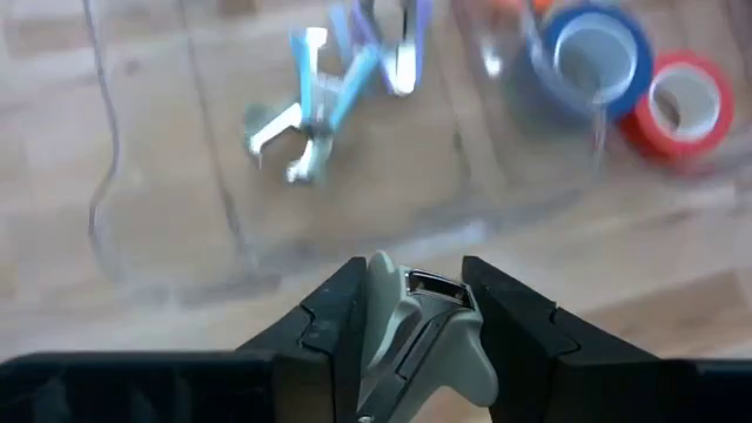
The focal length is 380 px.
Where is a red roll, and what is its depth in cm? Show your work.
Pixel: (690, 84)
Edge pixels: (654, 159), (711, 63)
Size in the image = sqrt((711 - 654)**2 + (159 - 63)**2) = 112 px
Actual size ~ 6.4 cm
Depth = focal length * actual size / size in the image = 380 * 6.4 / 112 = 21.7 cm
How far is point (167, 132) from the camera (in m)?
0.22
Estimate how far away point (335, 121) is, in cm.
20.0
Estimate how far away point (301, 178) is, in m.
0.23
